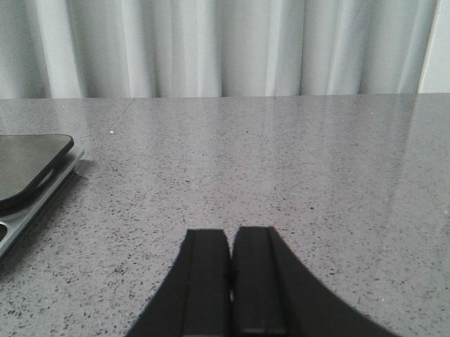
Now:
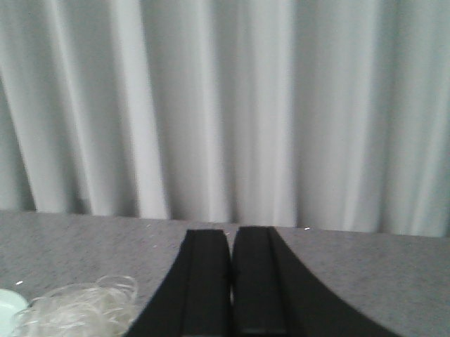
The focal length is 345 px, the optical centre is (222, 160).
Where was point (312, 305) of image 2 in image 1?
on the gripper
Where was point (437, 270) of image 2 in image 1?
[350, 107]
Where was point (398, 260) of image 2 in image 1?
[315, 104]
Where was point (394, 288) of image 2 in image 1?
[311, 117]
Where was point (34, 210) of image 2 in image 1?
out of view
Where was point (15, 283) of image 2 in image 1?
out of view
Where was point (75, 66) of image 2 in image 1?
out of view
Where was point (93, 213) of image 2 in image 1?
out of view
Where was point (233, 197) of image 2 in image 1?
[154, 67]
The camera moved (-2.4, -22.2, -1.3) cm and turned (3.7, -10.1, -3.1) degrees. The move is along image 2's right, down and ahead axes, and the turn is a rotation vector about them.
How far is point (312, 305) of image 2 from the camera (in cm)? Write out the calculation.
Same point in image 1: it moves with the camera, so can't triangulate
Estimated depth ≈ 7.2 cm
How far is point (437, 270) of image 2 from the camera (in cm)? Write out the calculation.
Same point in image 1: (350, 107)
Lens distortion: small
Without the rotation = (350, 107) rotated by (-3.7, 10.1, 3.1) degrees = (426, 135)
Parallax in y = 135 − 270 = -135 px
Pixels from centre = 135 − 160 = -25 px
Depth = (focal length × move down − pixels from centre × move ahead) / parallax = (345 × (-22.2) − (-25) × (-1.3)) / (-135) = (-7659 − 32.5) / (-135) = -7691.5 / (-135) = 57.0 cm
